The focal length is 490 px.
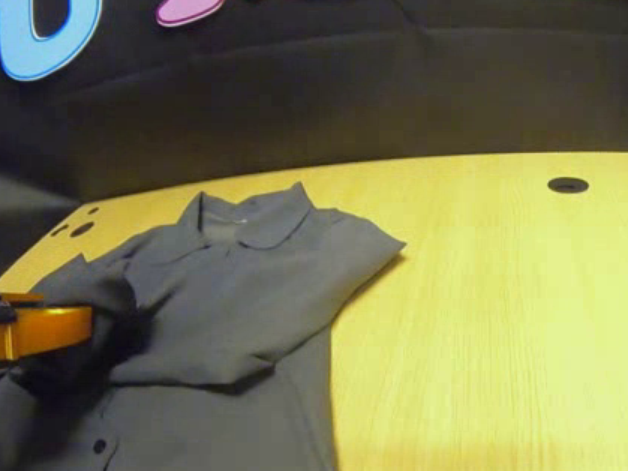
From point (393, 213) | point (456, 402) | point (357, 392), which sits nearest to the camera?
point (456, 402)

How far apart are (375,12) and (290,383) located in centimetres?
51.9

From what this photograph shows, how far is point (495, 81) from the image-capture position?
61.1 cm

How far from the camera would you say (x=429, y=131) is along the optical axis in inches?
27.58

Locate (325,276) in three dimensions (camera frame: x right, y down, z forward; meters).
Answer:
(0.010, 0.040, 0.422)

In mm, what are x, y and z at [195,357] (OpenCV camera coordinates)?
(-104, 105, 381)

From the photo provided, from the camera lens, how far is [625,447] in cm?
21.6

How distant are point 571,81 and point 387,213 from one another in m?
0.332

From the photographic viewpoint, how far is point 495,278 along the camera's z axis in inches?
16.45

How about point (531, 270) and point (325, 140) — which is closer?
point (531, 270)

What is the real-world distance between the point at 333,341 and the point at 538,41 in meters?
0.497

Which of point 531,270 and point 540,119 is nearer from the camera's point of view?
point 531,270

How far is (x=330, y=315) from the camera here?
406 mm

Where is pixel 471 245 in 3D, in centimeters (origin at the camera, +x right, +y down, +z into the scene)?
(16.4, 1.1, 48.3)

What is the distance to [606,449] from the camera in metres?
0.221

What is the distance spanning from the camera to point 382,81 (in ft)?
2.161

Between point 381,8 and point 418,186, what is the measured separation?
0.287 m

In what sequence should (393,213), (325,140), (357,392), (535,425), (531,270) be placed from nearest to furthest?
1. (535,425)
2. (357,392)
3. (531,270)
4. (393,213)
5. (325,140)

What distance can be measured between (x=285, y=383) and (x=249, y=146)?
542 millimetres

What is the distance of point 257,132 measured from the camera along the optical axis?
2.543 ft

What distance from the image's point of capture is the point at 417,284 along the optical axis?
44.2cm

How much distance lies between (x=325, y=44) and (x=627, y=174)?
1.567 feet

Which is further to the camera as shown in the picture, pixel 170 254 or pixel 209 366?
pixel 170 254
